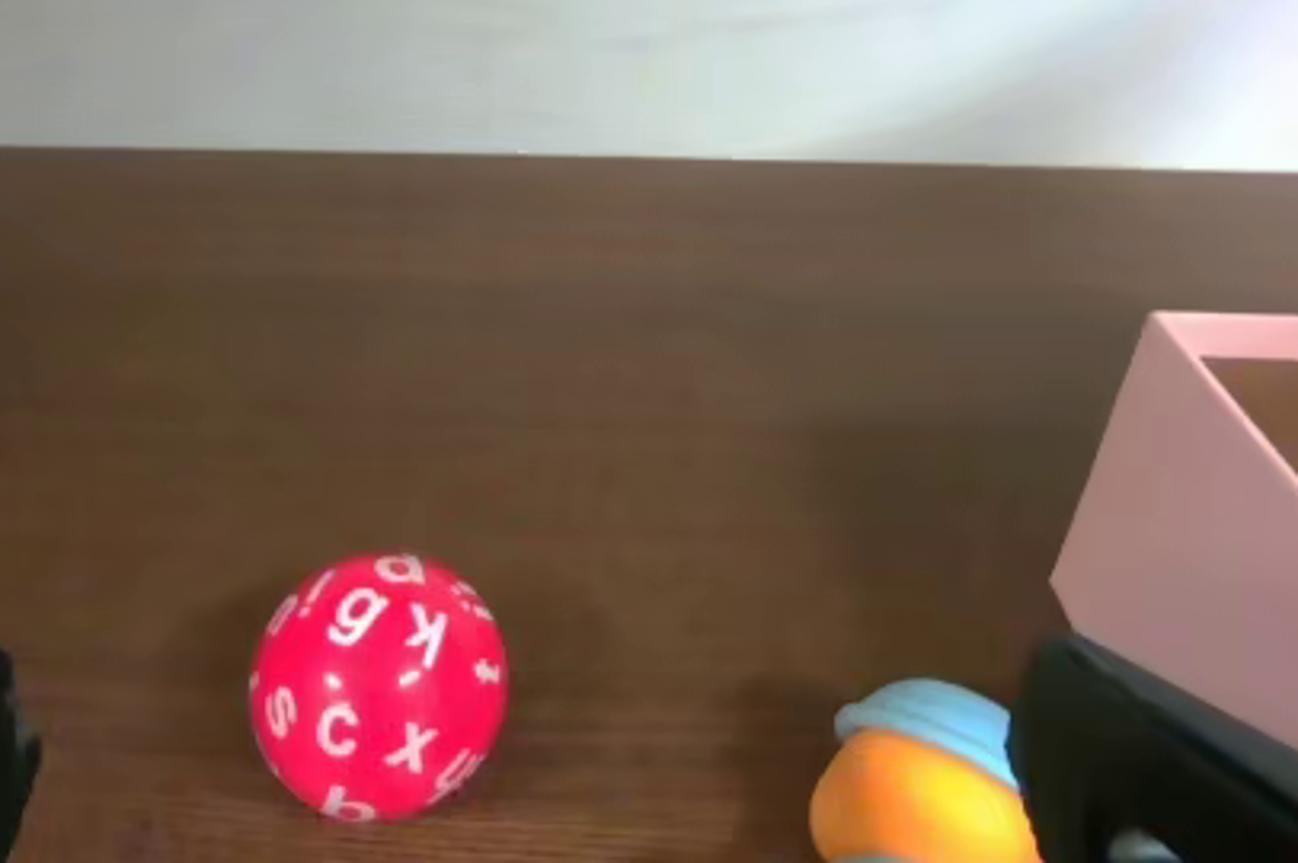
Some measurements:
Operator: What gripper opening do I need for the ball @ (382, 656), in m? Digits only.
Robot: 0.061
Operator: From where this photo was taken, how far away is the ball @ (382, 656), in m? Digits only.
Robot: 0.239
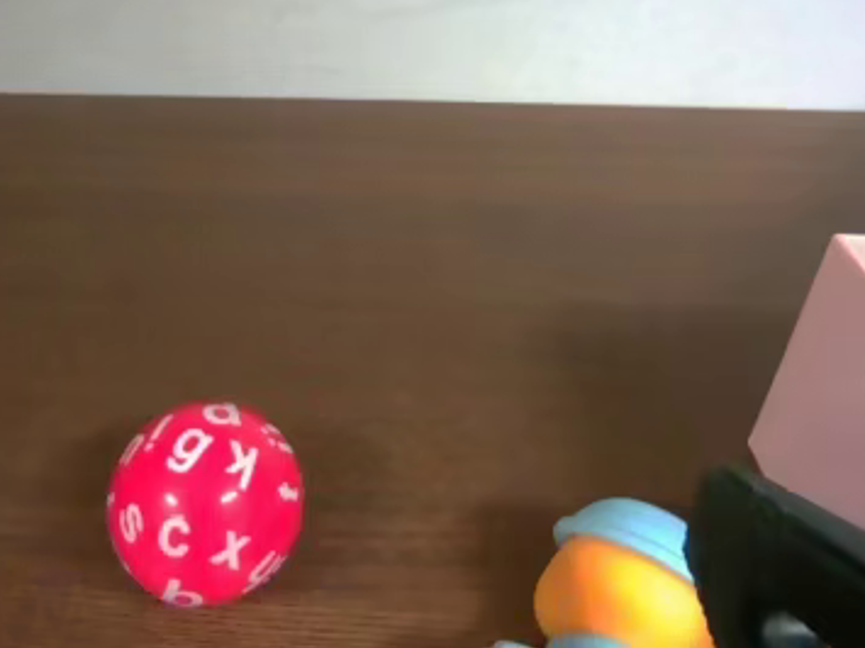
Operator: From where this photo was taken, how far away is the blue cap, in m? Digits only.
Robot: 0.236
